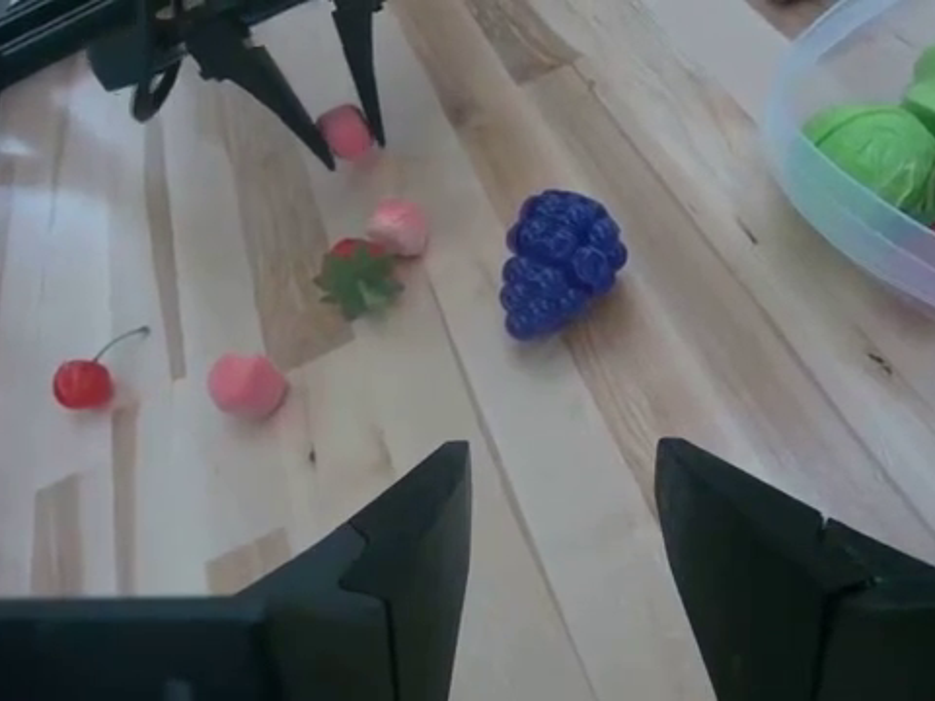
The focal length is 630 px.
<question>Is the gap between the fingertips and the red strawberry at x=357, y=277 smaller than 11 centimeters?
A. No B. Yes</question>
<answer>A</answer>
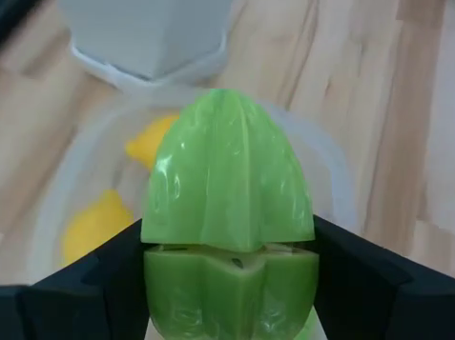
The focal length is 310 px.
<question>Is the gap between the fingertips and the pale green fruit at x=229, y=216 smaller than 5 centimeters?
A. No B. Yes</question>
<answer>B</answer>
